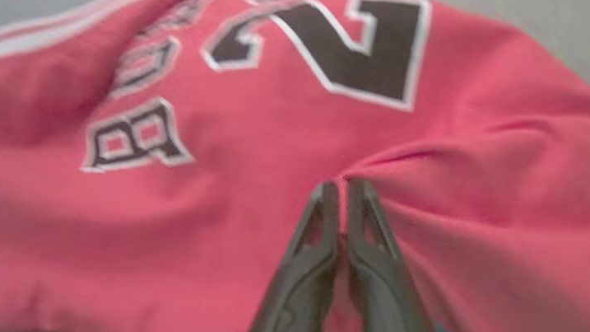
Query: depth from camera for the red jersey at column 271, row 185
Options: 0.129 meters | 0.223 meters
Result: 0.129 meters
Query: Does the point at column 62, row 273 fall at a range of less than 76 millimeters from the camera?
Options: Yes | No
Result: No
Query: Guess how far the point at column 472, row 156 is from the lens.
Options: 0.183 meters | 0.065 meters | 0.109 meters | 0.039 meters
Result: 0.109 meters
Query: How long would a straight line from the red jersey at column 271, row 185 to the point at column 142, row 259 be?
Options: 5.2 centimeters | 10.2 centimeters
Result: 5.2 centimeters
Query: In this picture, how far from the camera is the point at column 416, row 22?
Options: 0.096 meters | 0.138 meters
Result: 0.138 meters
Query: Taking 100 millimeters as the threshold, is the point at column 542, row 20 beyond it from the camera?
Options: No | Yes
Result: Yes
